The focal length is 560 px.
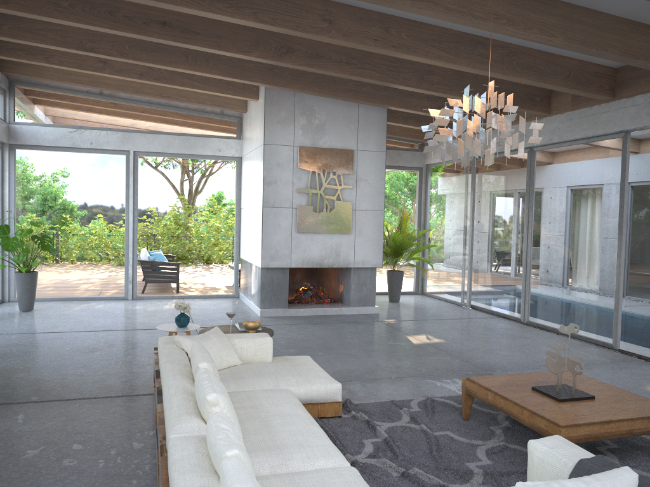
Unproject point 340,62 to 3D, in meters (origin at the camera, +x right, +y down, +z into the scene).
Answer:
(0.20, -2.28, 7.10)

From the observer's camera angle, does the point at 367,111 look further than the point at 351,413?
Yes

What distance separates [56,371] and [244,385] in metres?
2.38

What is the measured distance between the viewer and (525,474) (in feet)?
11.5

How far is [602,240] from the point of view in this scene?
7343mm

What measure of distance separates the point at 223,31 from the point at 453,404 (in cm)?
487

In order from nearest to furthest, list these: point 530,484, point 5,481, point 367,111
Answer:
1. point 530,484
2. point 5,481
3. point 367,111

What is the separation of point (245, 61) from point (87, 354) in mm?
4412

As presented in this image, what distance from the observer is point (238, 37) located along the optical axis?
6701 mm

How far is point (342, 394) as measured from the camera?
5.01m

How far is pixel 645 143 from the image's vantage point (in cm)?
1175

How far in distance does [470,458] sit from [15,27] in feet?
23.5

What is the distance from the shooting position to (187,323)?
5.15 m

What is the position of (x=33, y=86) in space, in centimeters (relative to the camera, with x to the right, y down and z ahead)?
(-493, -266, 954)

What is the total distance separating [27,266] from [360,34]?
6.18 metres

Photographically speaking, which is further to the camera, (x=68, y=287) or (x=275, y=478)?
(x=68, y=287)

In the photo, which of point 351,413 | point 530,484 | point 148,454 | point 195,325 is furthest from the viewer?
point 195,325

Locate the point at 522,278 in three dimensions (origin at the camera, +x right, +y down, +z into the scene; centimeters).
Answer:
(312, 56, 891)

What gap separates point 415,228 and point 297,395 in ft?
26.4

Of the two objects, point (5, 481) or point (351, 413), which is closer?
point (5, 481)

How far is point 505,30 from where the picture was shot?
5139 millimetres

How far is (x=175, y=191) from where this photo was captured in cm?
1037

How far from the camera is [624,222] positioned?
23.0ft
